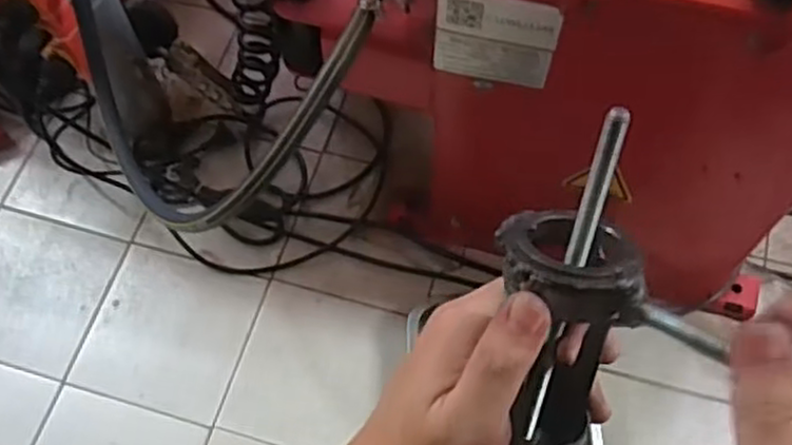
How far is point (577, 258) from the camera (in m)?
0.28
